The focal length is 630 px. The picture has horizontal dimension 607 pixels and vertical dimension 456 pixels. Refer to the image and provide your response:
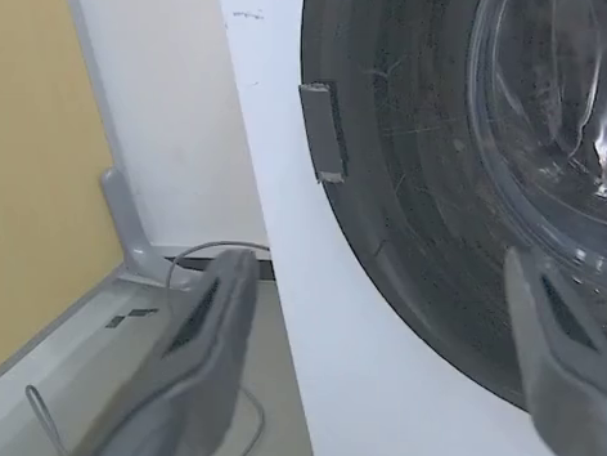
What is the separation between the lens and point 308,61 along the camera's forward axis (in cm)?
37.4

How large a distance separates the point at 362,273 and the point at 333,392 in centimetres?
12.4

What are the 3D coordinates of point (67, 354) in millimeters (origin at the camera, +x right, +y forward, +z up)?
(-378, 1081, -206)

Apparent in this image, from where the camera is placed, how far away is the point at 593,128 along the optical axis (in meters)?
0.406

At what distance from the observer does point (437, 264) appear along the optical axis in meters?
0.408

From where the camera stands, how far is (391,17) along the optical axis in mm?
350

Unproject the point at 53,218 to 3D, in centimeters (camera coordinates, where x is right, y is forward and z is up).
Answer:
(-38.1, 103.1, 1.5)

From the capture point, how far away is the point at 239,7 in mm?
400

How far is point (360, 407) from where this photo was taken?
52.9 centimetres

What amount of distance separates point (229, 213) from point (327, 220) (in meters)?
0.715

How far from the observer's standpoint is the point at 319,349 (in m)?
0.513

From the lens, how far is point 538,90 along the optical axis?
40.0 centimetres

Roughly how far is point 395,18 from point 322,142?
0.085 m

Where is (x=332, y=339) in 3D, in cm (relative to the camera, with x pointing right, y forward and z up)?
(2.3, 50.3, -8.9)

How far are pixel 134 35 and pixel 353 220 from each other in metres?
0.753

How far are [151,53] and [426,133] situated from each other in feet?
2.493

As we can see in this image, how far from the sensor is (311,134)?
389mm
